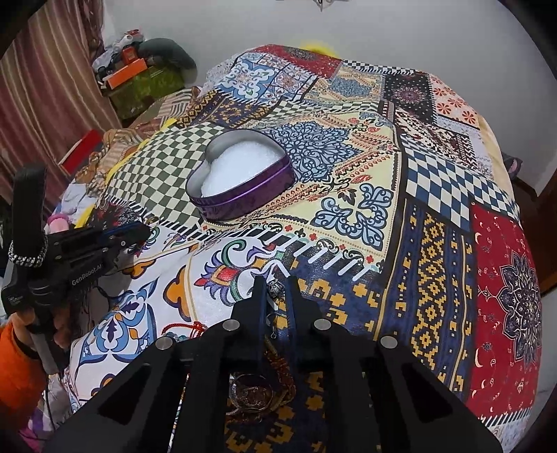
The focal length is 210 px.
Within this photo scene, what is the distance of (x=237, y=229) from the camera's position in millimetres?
172

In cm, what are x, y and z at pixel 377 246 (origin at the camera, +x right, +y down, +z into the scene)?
(6.9, 1.0, 12.8)

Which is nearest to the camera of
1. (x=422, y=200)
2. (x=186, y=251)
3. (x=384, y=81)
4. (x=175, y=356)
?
(x=175, y=356)

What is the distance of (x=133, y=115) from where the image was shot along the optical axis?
1.21 m

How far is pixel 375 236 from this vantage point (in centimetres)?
13.2

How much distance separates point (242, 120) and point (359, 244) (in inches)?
12.43

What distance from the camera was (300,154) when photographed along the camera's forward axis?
217 millimetres

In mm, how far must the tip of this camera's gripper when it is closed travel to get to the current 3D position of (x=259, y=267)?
16

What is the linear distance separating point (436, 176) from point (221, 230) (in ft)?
0.70

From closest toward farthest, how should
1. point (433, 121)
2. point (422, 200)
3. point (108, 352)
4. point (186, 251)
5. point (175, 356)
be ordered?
point (175, 356) < point (108, 352) < point (422, 200) < point (186, 251) < point (433, 121)

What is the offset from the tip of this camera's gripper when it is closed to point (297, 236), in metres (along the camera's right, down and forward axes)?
(0.015, -0.033, 0.007)

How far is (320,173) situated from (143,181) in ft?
0.74

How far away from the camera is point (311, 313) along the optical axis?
0.09 m

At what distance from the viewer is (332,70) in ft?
1.57

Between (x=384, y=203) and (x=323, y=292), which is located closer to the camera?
(x=323, y=292)

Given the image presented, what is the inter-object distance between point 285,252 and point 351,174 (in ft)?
0.30

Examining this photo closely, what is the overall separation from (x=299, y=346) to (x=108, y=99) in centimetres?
193.6

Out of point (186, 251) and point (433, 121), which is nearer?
point (186, 251)

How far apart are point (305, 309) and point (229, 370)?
0.04 metres

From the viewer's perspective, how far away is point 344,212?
14.4 centimetres

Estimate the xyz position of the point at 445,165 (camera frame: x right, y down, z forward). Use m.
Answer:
(0.189, -0.070, 0.170)

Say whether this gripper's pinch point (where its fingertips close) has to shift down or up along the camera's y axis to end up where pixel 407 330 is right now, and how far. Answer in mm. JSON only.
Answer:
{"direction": "down", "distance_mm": 20}

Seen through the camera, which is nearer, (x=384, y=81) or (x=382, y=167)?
(x=382, y=167)

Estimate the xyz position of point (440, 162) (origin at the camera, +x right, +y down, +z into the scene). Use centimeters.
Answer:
(18.3, -7.3, 17.1)

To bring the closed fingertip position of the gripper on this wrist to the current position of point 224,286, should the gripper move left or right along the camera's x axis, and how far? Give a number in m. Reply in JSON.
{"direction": "left", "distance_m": 0.030}

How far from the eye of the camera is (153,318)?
0.12m

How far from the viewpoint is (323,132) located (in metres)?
0.23
